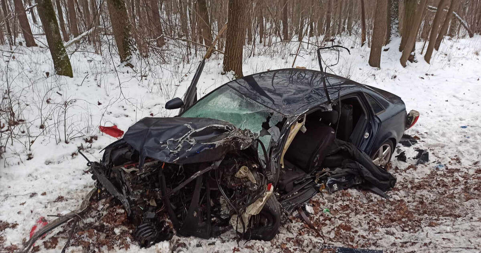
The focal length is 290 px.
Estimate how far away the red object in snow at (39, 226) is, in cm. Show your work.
Opposite edges: (29, 235), (47, 219)
Physical size ≈ 25.3 cm
Apparent size = sqrt((47 - 29)^2 + (235 - 219)^2) = 24 px
Distance from the camera = focal length * physical size / apparent size = 290 * 25.3 / 24 = 305.7 cm
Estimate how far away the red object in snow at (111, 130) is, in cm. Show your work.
Opposite edges: (99, 126), (122, 136)
Physical size ≈ 32.9 cm
Apparent size = sqrt((122 - 99)^2 + (136 - 126)^2) = 25 px
Distance from the camera = focal length * physical size / apparent size = 290 * 32.9 / 25 = 381.6 cm
